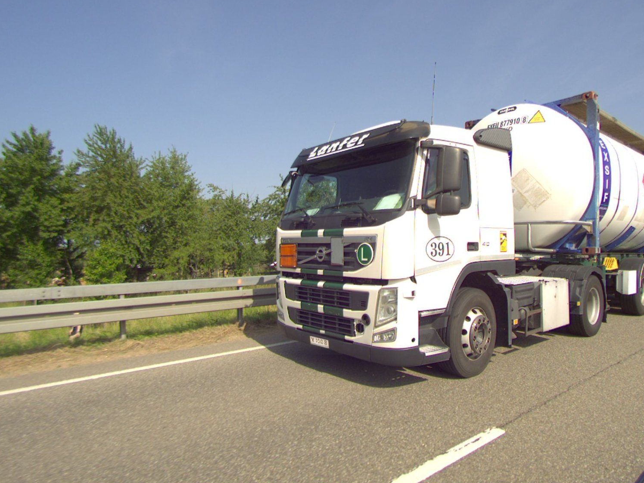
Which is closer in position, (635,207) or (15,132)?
(635,207)

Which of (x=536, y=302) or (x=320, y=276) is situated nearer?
(x=320, y=276)

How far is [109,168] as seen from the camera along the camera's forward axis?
106 feet

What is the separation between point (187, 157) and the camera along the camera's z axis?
3668 centimetres

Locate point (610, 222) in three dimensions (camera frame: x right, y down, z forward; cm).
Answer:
(548, -34, 803)

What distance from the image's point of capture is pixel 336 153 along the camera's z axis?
5807 millimetres

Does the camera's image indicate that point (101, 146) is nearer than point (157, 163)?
Yes

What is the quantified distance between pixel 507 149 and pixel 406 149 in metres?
3.64

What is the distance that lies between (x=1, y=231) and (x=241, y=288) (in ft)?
100

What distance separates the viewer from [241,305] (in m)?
7.37

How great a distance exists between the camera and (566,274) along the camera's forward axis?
23.2ft

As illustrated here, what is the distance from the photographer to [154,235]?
35.5 m

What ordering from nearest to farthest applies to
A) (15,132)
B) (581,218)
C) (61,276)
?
(581,218), (15,132), (61,276)

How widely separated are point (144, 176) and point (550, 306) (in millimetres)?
32109

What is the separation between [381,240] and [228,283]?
3.70m

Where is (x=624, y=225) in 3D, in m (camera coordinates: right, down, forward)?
(6.21, -0.31, 8.66)

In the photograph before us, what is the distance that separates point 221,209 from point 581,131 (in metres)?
37.0

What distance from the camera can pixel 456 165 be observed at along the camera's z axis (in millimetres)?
6188

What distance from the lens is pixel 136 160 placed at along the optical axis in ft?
112

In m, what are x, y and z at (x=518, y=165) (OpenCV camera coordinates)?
(3.47, -1.28, 7.48)

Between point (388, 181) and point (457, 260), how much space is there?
288 cm

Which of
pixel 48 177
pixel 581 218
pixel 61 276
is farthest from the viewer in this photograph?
pixel 61 276

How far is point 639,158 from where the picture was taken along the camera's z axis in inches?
343
